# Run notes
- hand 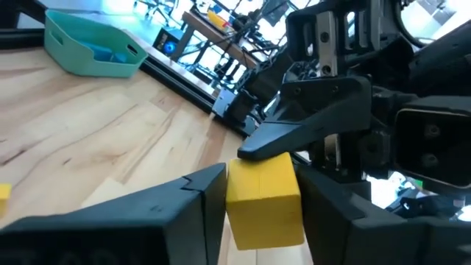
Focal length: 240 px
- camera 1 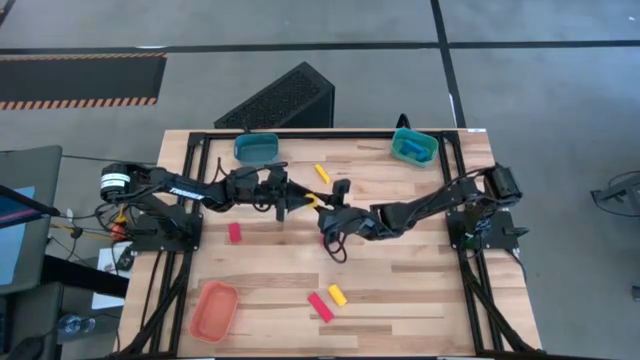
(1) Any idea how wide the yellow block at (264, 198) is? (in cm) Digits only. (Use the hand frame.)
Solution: 2.8
